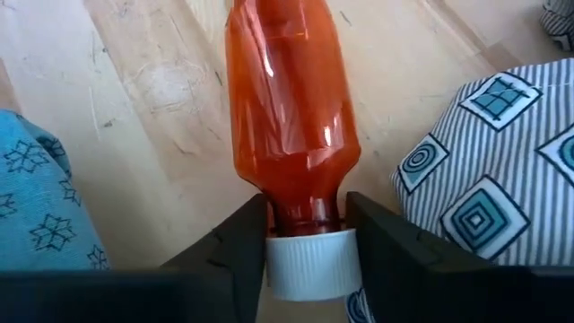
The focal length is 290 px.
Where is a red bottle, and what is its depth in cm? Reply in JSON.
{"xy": [287, 107], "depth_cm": 8.9}
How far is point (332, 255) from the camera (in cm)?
8.4
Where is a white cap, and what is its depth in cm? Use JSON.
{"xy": [308, 264], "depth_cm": 8.4}
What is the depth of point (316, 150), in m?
0.088
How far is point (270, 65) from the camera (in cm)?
9.0
